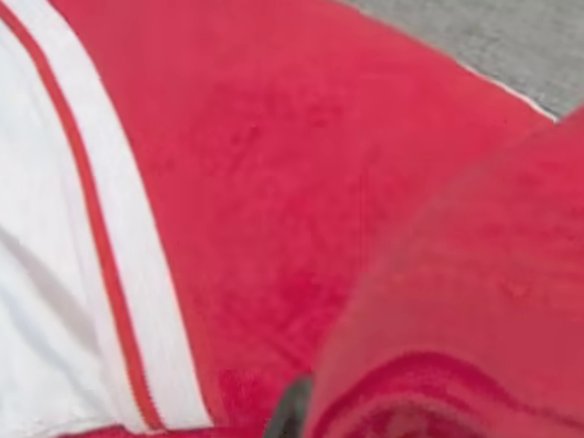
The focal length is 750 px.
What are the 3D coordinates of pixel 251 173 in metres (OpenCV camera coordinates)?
(-0.010, -0.010, 0.178)

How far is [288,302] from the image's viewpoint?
168 millimetres

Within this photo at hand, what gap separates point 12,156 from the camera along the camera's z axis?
201 millimetres

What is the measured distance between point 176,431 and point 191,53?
0.092 m

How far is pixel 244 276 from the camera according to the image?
17.2cm

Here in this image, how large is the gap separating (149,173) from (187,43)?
0.110 feet

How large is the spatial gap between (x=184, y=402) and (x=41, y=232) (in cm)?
5.9

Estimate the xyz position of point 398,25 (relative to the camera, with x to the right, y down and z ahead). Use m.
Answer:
(0.025, -0.046, 0.187)

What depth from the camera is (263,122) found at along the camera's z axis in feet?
0.591

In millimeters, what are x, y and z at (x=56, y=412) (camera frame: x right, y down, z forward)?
(-58, 48, 179)

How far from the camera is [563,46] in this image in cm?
17.1

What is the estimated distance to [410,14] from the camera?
187 millimetres

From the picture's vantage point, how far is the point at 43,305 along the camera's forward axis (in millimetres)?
181

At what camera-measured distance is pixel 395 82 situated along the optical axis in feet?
0.574

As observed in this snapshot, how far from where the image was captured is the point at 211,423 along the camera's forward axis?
0.549 feet

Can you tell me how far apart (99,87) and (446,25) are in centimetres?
8.6

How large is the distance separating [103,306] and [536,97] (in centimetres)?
11.0

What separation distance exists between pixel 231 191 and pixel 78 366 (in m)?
0.055
